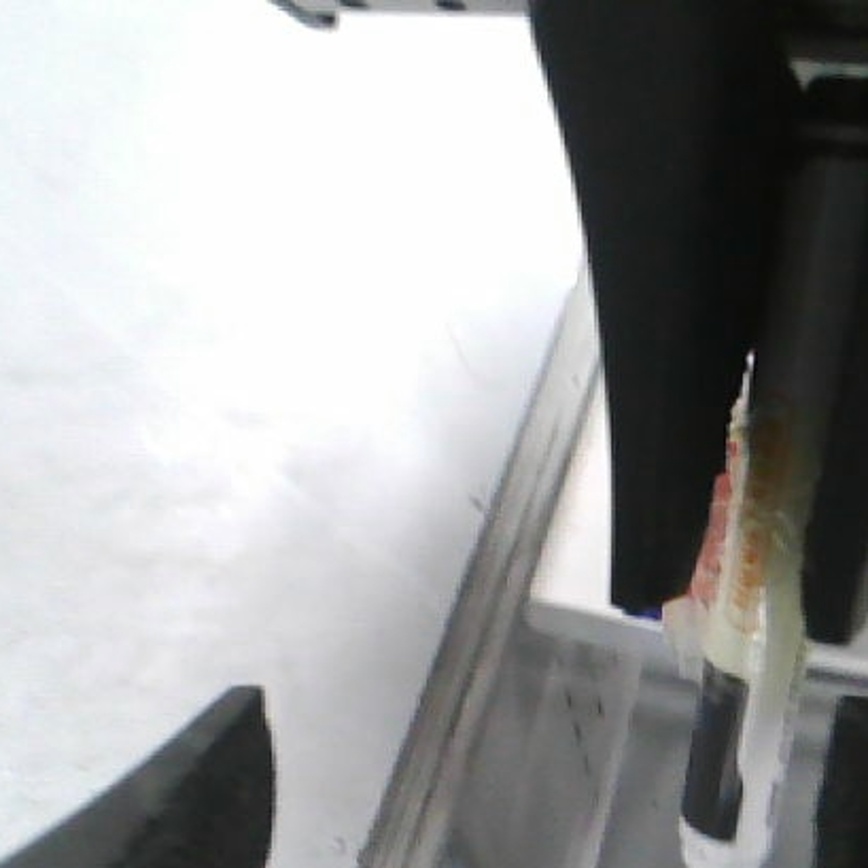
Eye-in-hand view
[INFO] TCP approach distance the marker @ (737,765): 4 cm.
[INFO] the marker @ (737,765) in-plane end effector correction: Right by 3 cm / down by 3 cm.
